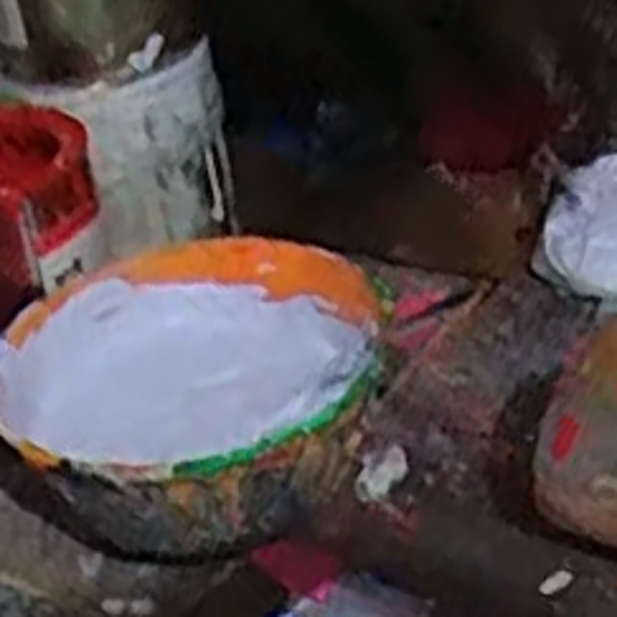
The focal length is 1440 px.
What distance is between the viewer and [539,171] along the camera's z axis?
0.751 meters

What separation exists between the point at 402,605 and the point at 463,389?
5.54 inches

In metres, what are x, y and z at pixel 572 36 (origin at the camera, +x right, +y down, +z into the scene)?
(0.140, -0.144, 0.769)

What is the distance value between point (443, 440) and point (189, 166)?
7.55 inches

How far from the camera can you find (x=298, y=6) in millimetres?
846

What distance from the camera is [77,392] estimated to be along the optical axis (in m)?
0.643

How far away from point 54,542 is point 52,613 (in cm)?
4.6

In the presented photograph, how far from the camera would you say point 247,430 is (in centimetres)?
62.5

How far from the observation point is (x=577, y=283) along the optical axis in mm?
735

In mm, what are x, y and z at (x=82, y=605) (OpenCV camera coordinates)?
(-96, 126, 606)

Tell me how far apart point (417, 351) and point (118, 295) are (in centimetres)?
15.6

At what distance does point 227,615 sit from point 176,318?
0.501 ft

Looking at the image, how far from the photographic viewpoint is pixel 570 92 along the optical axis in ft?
2.585

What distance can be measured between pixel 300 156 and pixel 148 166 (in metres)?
0.091

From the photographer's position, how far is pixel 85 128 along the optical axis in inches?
26.98

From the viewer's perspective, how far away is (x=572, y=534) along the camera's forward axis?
0.581 m

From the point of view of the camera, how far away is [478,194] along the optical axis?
2.400 ft

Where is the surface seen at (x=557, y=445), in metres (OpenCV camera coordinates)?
(0.099, 0.055, 0.567)
